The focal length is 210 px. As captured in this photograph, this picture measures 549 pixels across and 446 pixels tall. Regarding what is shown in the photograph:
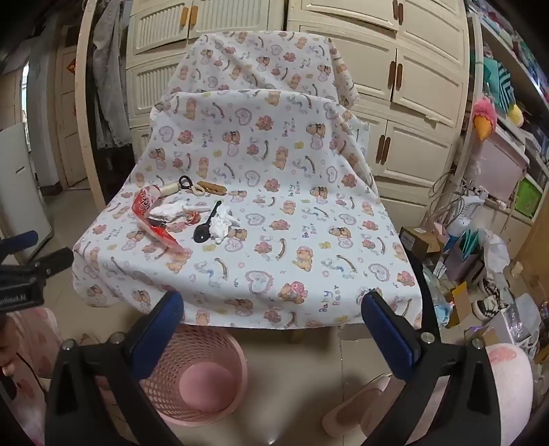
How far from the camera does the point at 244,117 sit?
0.357m

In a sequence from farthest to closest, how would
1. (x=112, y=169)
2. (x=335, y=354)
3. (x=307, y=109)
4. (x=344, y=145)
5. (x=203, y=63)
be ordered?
(x=112, y=169) > (x=335, y=354) > (x=203, y=63) > (x=344, y=145) > (x=307, y=109)

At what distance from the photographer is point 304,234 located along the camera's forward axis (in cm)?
31.9

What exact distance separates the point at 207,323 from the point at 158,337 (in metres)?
0.239

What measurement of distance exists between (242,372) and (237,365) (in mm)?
81

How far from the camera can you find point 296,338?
1.829 ft

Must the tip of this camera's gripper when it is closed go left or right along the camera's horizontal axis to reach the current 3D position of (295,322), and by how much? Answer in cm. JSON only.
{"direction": "right", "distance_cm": 2.9}

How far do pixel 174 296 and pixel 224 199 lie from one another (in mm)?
313

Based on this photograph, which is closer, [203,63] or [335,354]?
[203,63]

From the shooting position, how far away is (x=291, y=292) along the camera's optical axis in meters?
0.234

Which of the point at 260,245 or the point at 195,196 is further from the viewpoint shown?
the point at 195,196

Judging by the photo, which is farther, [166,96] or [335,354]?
[335,354]

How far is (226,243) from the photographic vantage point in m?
0.291

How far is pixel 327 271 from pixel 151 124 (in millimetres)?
460

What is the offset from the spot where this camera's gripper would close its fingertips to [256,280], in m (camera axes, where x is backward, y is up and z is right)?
(-0.112, -0.020, -0.020)

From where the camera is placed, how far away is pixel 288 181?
42.3 cm

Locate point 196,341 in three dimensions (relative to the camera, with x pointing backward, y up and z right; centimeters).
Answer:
(-44.4, -27.0, -18.8)

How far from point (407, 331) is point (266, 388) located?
54.9 cm

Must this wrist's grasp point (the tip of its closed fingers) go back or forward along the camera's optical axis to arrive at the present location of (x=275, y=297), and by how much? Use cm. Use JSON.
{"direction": "forward", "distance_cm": 10.6}

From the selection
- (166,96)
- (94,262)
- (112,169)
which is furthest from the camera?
(112,169)

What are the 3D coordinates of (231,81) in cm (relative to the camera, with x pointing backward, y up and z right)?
(-45.6, 40.6, -11.4)

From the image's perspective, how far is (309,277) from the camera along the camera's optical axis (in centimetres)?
25.2

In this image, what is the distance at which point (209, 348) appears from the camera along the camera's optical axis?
0.462m

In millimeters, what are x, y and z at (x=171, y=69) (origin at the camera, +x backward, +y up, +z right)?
(-471, 530, -333)

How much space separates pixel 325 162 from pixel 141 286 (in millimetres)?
393

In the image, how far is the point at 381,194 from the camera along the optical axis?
2.502 ft

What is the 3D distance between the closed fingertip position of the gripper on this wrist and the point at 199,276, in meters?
0.144
